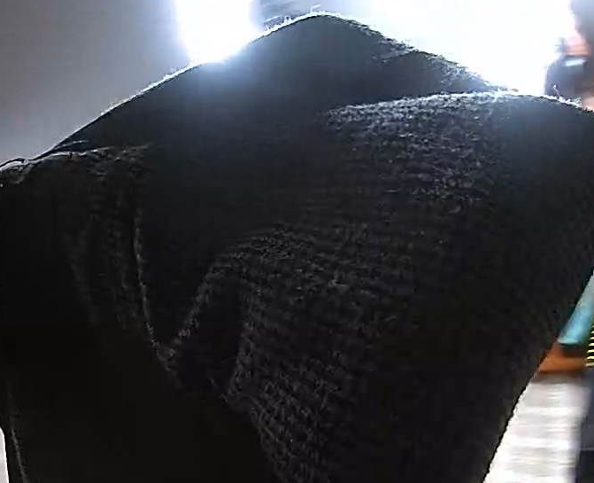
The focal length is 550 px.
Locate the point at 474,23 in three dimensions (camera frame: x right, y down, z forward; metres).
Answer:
(0.117, -0.152, 0.350)

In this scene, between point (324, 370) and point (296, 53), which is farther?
point (296, 53)

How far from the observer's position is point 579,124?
0.07 meters

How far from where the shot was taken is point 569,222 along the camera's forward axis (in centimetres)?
7.2

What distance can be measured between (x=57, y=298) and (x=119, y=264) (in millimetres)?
22

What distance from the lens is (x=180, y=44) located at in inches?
19.48

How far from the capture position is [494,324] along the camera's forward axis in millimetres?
71

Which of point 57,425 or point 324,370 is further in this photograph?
point 57,425

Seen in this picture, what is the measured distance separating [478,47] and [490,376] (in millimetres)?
338

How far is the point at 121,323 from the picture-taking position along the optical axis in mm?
116

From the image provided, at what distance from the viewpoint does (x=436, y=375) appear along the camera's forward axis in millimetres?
71

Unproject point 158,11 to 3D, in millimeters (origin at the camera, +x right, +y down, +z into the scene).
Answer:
(-130, -218, 485)

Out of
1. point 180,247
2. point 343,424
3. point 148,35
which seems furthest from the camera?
point 148,35

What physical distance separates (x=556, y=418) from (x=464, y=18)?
289 millimetres

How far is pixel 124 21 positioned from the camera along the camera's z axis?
501mm

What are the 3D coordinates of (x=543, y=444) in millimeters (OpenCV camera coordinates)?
(168, 135, 338)

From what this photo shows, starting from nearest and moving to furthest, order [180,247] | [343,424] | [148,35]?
[343,424] → [180,247] → [148,35]

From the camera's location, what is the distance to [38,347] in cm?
12.4

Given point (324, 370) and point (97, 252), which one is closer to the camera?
point (324, 370)

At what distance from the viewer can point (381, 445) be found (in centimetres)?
7.3

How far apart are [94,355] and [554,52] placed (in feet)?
1.19

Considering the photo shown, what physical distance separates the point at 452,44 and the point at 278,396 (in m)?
0.33
